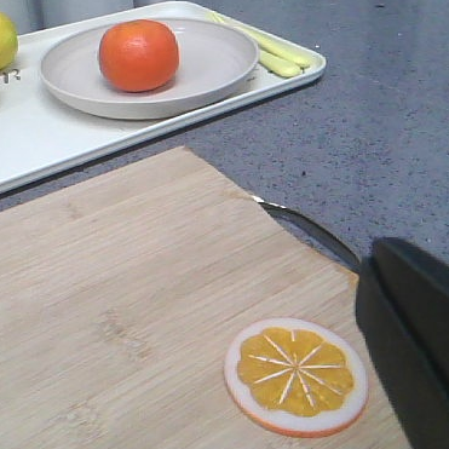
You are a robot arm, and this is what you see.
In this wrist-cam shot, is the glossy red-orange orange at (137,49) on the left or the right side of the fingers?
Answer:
Confirmed: left.
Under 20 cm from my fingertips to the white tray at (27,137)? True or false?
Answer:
False
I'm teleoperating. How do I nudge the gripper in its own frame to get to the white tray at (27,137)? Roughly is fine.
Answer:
The gripper should go 10 cm to the left, 9 cm down and 34 cm forward.
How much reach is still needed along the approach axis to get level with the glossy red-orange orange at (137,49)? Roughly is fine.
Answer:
About 38 cm along the axis.
